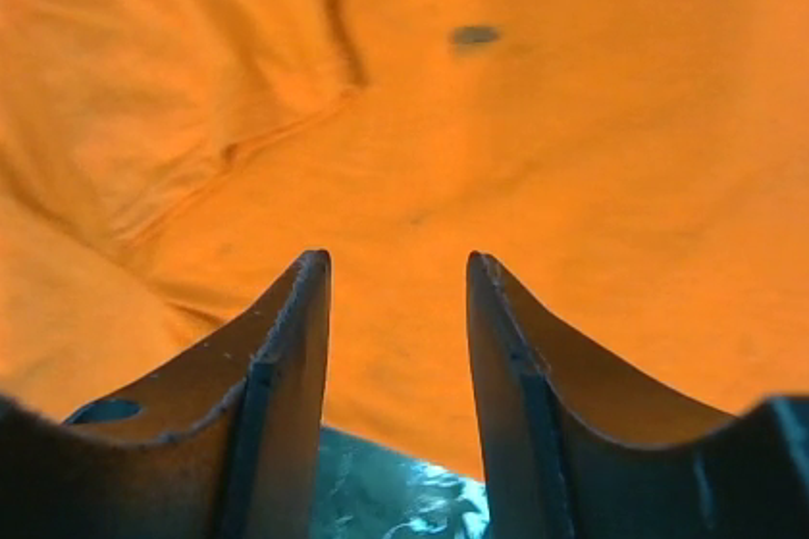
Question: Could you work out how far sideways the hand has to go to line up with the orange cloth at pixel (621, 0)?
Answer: right 3 in

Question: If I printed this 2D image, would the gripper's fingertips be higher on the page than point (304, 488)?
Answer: yes

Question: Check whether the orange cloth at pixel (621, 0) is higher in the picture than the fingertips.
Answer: yes

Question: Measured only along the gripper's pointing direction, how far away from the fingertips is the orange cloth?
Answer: 6 in

